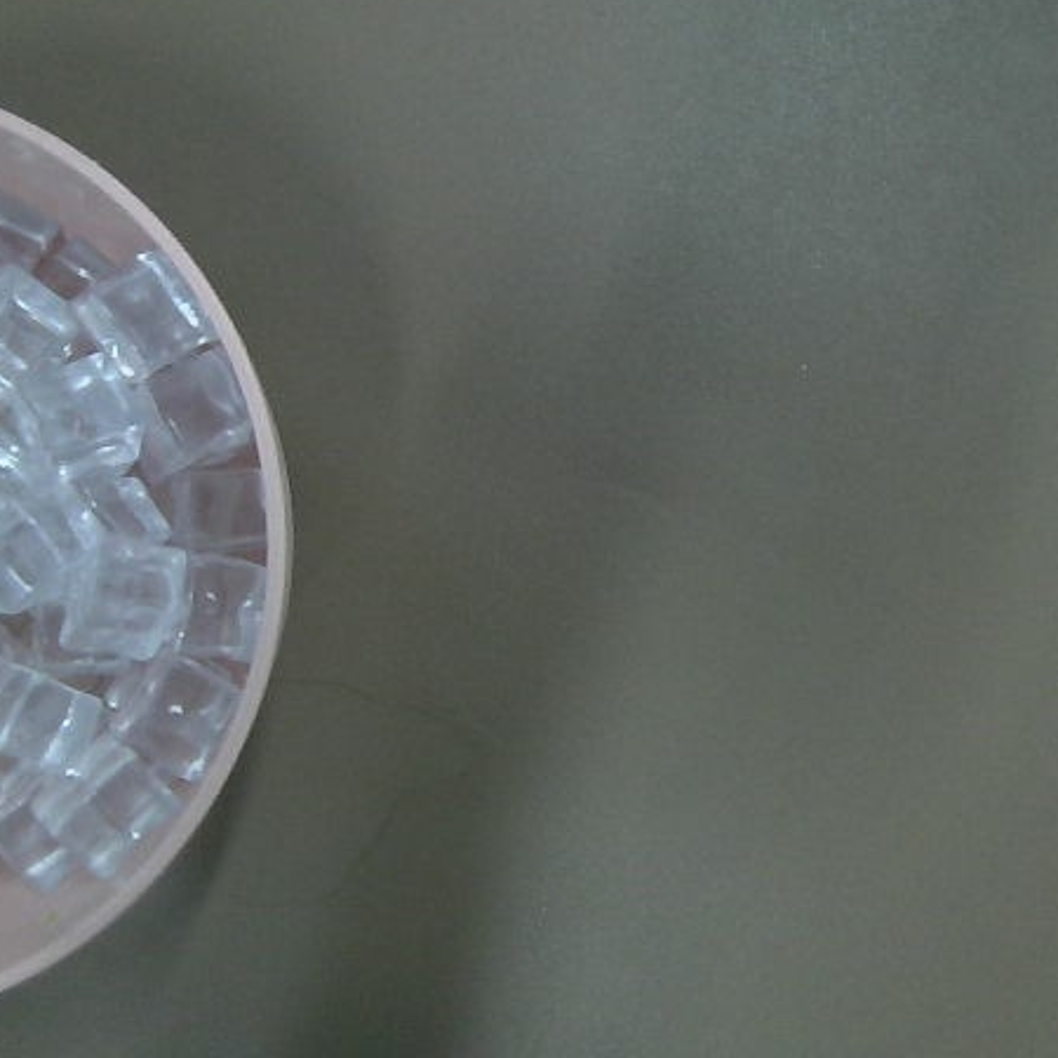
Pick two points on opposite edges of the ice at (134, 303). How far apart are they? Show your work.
Real span ≈ 2.2 cm
Edges: (115, 273), (171, 360)
Apparent span = sqrt((171 - 115)^2 + (360 - 273)^2) = 103 px
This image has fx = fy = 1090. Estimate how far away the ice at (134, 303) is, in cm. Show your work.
Depth = focal length * real span / apparent span = 1090 * 2.2 / 103 = 23.3 cm
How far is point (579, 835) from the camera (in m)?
0.315
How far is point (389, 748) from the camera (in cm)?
31.7
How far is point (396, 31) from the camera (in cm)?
32.2
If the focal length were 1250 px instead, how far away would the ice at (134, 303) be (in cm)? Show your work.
Depth = focal length * real span / apparent span = 1250 * 2.2 / 103 = 26.7 cm
